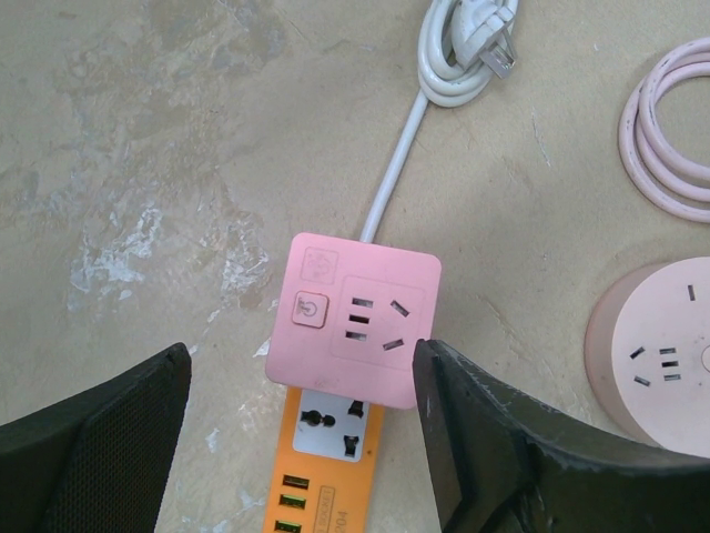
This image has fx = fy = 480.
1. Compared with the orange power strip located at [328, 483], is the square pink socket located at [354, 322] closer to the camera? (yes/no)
Yes.
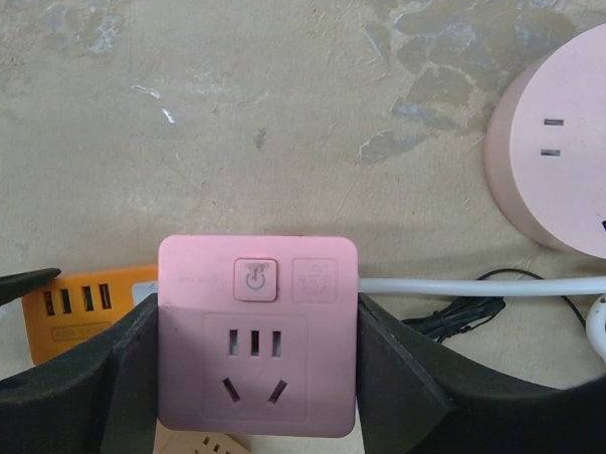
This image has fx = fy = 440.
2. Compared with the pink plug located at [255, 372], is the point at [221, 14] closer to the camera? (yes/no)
No.
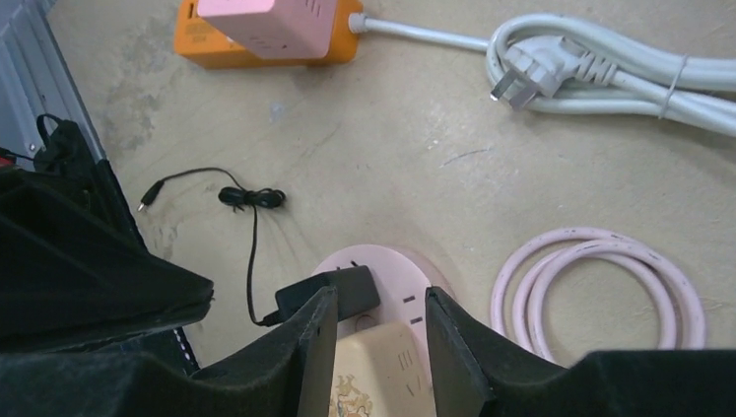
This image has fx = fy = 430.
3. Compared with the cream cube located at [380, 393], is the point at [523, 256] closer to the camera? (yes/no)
No.
